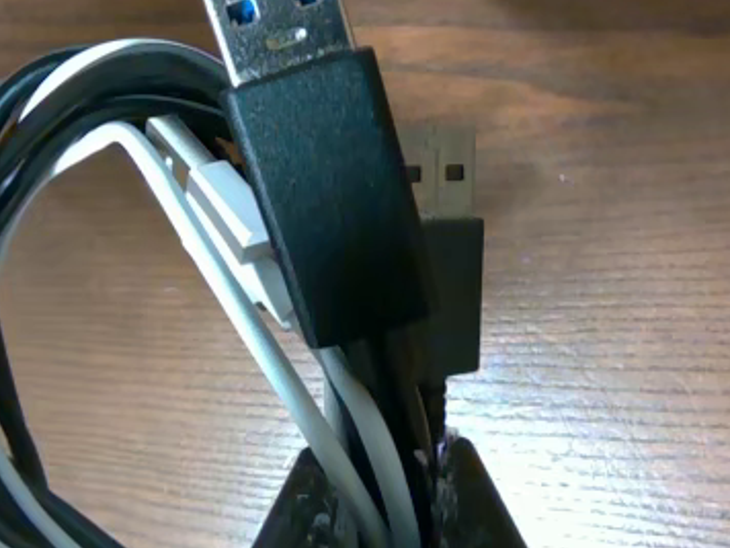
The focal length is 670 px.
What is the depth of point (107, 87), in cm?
11.5
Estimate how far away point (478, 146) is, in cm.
20.7
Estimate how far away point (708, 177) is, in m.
0.189
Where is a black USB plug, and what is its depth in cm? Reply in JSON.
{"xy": [306, 109], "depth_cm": 8.9}
